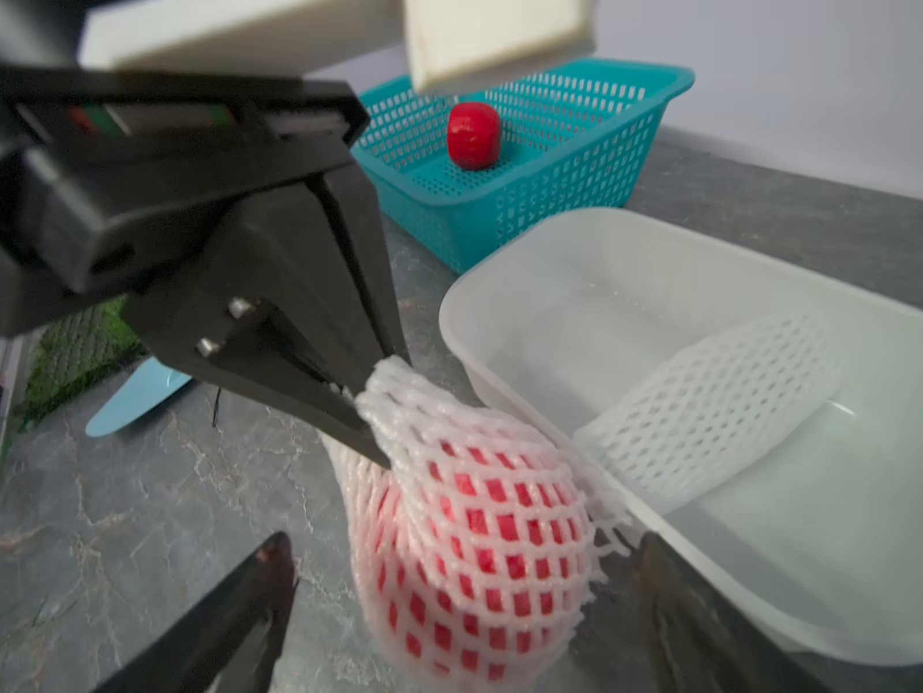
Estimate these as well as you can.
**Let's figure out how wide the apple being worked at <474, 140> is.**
6.3 centimeters

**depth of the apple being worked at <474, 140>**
45.9 centimeters

